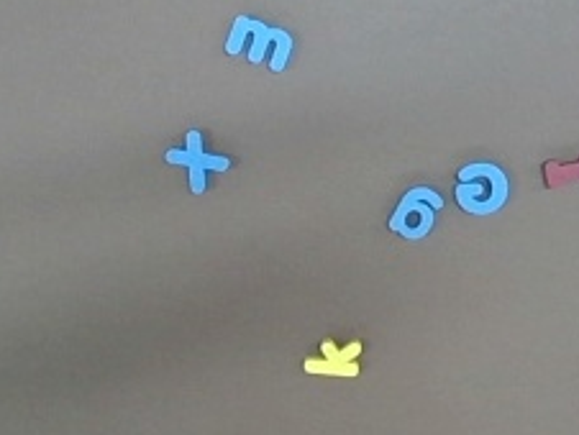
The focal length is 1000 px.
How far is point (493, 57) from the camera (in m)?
0.59
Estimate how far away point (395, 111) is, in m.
0.60
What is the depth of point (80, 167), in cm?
59.5
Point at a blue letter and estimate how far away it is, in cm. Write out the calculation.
Position in the image: (265, 37)
Edges: (229, 32), (291, 54)
Span in the image = sqrt((291 - 229)**2 + (54 - 32)**2) = 66 px
Real span ~ 3.9 cm
Distance from the camera = focal length * real span / span in the image = 1000 * 3.9 / 66 = 59.1 cm
